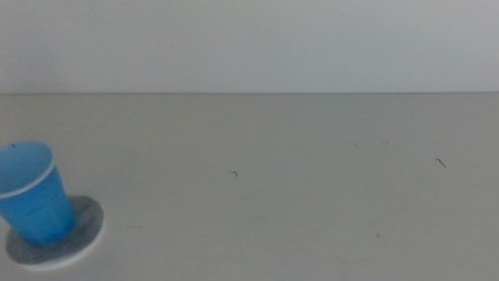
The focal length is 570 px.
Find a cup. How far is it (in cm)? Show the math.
Location: (14, 177)
Edges: (4, 217), (54, 164)
Apparent size = sqrt((54 - 4)**2 + (217 - 164)**2) = 73 px
Real size ~ 6.3 cm
Depth = focal length * real size / apparent size = 570 * 6.3 / 73 = 49.2 cm
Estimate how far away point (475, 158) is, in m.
0.577
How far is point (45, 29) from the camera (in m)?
0.646
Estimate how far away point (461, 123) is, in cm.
61.5
